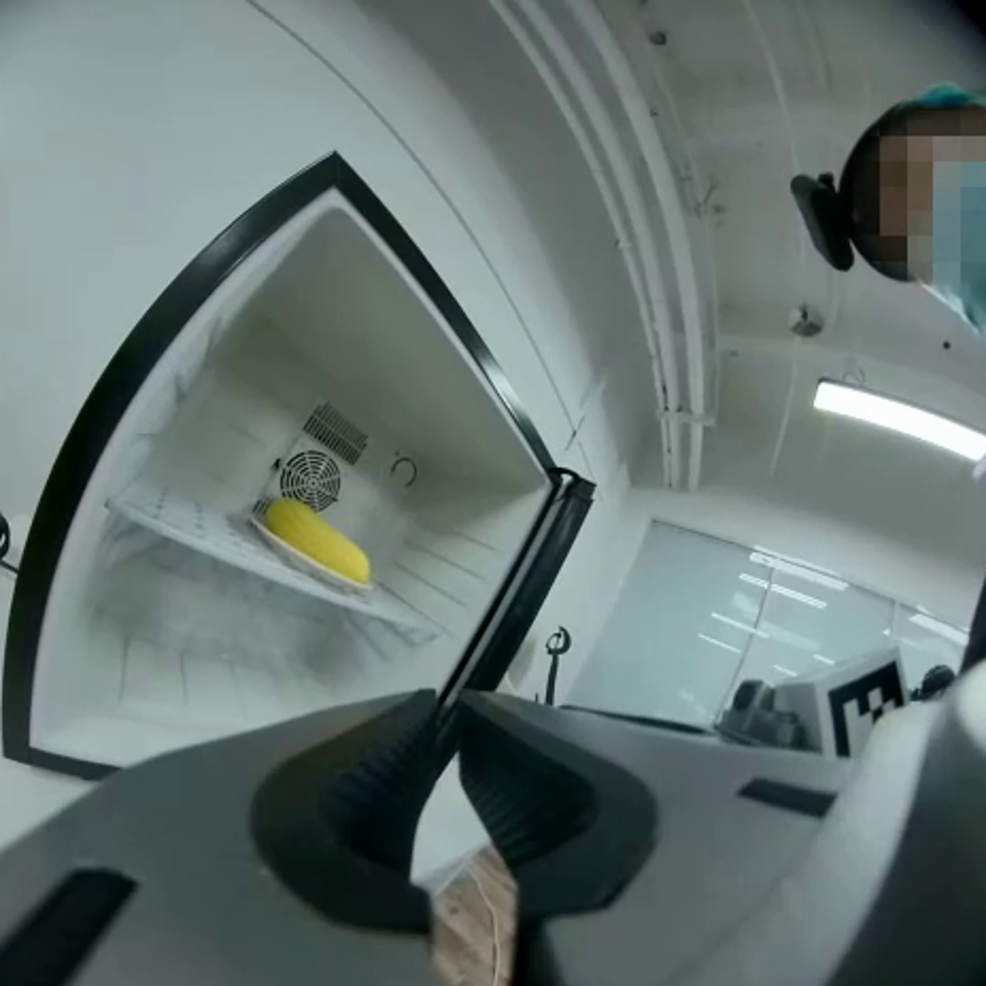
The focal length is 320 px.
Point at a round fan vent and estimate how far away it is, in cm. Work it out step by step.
Location: (309, 477)
Edge pixels: (286, 466), (338, 490)
Span in pixels = √((338 − 286)² + (490 − 466)²) = 57 px
Actual span ≈ 7.3 cm
Depth = focal length × actual span / span in pixels = 320 × 7.3 / 57 = 41.0 cm
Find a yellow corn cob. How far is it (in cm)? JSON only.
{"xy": [290, 519], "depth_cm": 32.6}
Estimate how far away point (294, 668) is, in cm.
42.6
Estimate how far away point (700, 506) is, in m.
2.475
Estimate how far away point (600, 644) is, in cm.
255.9
